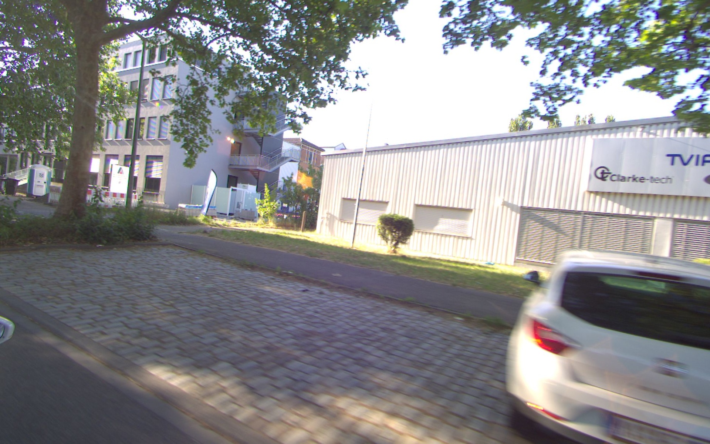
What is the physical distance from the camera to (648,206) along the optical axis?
13.9 m

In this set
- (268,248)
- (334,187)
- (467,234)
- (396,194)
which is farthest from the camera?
(334,187)

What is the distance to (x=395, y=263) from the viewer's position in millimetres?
11507

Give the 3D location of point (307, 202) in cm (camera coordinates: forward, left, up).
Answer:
(2806, 381, 218)

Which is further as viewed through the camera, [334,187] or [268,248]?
[334,187]

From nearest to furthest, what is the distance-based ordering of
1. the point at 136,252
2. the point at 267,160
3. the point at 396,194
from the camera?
the point at 136,252
the point at 396,194
the point at 267,160

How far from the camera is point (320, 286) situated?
294 inches

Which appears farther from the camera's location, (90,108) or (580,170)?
(580,170)

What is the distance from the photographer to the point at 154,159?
31276 millimetres

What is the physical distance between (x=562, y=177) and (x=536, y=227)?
89.8 inches

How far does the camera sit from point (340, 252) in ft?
41.7

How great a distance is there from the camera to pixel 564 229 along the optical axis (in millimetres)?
15324

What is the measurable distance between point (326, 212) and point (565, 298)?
19.4m

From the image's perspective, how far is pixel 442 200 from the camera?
18056mm

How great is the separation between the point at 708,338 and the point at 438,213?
16.4m

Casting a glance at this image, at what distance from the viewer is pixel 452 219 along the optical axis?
17851 millimetres

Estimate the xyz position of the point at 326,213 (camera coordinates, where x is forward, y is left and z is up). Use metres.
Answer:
(21.54, 1.78, 1.04)

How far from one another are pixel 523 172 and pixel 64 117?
932 inches

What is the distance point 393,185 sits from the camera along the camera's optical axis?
19.4 m

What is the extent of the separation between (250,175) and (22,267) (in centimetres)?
3217

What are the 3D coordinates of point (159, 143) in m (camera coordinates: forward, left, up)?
(30.74, 16.59, 7.15)

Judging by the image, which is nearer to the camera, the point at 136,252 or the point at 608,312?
the point at 608,312

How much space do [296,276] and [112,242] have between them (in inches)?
203
